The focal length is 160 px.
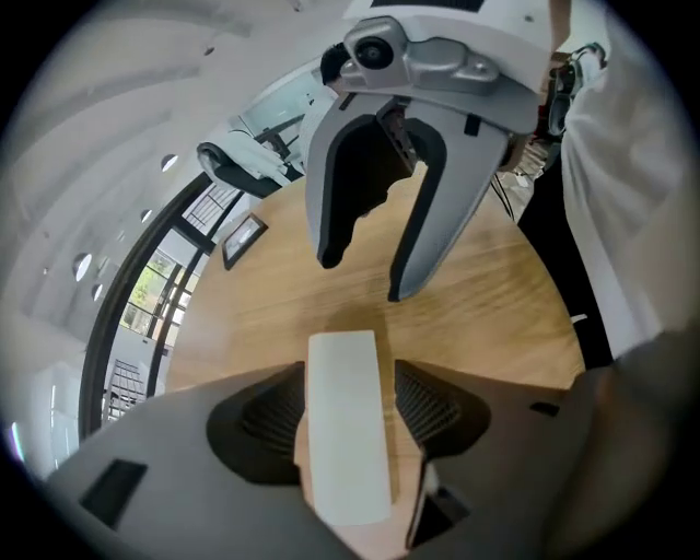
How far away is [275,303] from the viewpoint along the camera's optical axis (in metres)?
0.24

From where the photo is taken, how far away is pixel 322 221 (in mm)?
105

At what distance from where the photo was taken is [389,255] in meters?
0.20

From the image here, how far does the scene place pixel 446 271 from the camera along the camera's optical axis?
165 millimetres

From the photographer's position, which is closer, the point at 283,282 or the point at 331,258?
the point at 331,258

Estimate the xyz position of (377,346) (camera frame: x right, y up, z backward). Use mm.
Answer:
(29, -67, -157)

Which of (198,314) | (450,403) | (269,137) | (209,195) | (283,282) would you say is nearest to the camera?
(450,403)

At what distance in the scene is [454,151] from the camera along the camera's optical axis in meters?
0.07

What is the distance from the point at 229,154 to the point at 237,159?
0.04m

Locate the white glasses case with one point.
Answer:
[348, 450]

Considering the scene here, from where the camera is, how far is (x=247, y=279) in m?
0.31

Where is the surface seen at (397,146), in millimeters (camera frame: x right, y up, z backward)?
(38, 107, -107)

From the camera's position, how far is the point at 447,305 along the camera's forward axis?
5.86 inches

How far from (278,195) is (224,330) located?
44.4 centimetres

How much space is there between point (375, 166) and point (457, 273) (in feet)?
0.44

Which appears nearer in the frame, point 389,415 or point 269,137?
point 389,415

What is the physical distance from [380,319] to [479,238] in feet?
0.51

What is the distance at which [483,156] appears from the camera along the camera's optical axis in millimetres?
62
